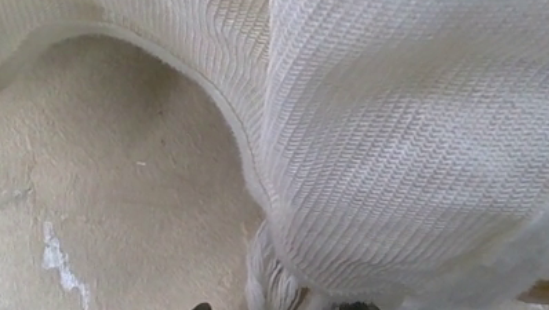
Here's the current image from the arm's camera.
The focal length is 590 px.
Of pixel <268, 183> and pixel <128, 115>, which is a longer way from the camera? Answer: Pixel <128, 115>.
Can you tell how far pixel <188, 109> is from the camera? No need to be exact. Write numbers in words. Answer: Seventeen centimetres.
Quick check: how far is pixel <128, 115> from pixel <457, 163>? No need to be exact. Write numbers in words. Answer: Twelve centimetres.
How far is pixel <188, 109> to pixel <388, 232>? No need to be exact. Write numbers in words. Answer: Eleven centimetres.
